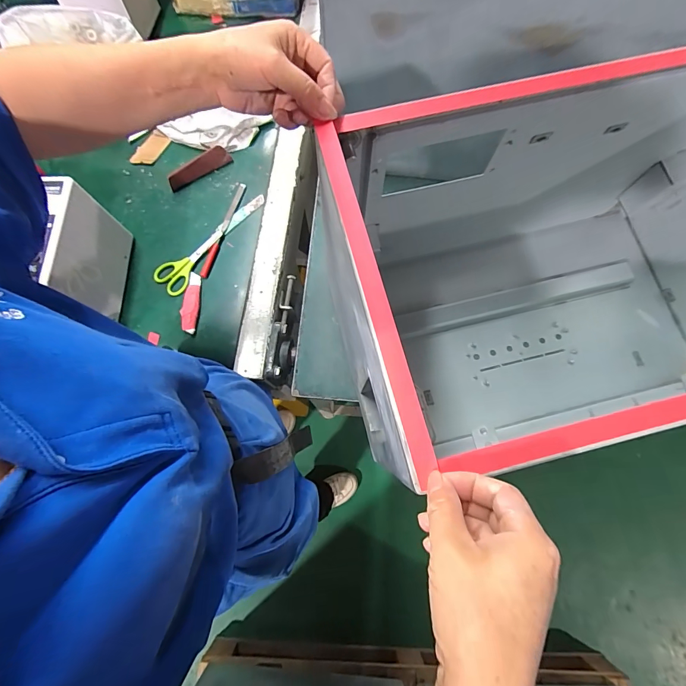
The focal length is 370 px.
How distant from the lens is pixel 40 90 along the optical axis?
271 mm

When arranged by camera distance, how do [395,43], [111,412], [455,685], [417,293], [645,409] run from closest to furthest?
[455,685] → [111,412] → [645,409] → [395,43] → [417,293]

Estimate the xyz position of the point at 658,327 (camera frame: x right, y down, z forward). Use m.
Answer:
(0.512, -0.025, 0.595)

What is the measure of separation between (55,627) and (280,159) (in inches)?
26.46

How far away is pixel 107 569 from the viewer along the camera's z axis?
0.183 meters

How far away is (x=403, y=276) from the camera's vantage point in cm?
63.7

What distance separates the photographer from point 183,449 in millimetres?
246

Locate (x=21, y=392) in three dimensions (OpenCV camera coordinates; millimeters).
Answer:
(-172, 26, 197)

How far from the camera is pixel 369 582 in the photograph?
1359 millimetres

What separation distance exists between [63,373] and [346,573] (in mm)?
1456

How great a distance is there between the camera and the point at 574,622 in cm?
114.3

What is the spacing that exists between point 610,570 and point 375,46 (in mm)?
1559

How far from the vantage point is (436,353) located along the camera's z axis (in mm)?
577

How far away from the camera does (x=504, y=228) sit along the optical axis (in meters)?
0.589

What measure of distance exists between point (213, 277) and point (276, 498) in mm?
360

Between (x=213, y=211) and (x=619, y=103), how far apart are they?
56.9 centimetres

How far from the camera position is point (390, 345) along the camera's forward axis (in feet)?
0.842

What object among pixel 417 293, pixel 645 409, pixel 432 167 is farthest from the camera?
pixel 417 293

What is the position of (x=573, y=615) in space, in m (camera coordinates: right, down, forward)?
(0.724, 0.857, 1.153)

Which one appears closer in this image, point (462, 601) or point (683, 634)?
point (462, 601)

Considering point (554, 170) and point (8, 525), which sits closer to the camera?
point (8, 525)

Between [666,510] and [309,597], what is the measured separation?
1.217 meters

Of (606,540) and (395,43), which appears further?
(606,540)
